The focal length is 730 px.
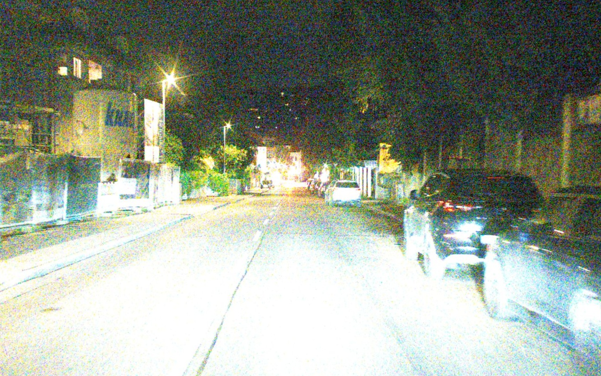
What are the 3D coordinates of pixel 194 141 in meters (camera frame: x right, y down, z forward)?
(-8.23, -3.46, 56.82)

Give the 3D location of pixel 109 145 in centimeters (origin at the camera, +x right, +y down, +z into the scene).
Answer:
(-761, -163, 2919)

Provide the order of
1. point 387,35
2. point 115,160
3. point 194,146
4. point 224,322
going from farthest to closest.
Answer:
point 194,146, point 115,160, point 387,35, point 224,322

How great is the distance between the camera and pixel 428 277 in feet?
36.4

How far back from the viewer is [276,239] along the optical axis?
1754 cm

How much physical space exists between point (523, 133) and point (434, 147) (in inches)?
470

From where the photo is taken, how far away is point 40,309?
8.53 metres

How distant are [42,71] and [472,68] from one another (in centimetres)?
2310

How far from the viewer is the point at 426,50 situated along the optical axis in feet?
80.6

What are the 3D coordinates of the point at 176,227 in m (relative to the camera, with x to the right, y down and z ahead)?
(-3.92, 1.18, 23.09)

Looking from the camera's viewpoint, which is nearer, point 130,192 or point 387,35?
point 387,35

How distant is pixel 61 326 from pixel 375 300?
11.8ft

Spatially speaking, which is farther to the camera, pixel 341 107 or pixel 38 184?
pixel 341 107

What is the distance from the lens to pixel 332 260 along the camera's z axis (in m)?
13.1

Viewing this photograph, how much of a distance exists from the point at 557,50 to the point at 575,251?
10898 millimetres

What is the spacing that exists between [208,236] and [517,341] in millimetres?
12793

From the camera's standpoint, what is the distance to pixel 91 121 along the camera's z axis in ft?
95.4

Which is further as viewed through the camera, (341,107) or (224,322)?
(341,107)

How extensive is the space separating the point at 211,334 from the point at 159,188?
26982 millimetres

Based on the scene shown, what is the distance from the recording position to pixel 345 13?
149 ft

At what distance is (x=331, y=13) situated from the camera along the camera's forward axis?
145 ft

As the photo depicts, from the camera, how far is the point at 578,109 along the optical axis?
56.0 ft

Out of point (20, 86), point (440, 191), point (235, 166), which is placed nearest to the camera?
point (440, 191)
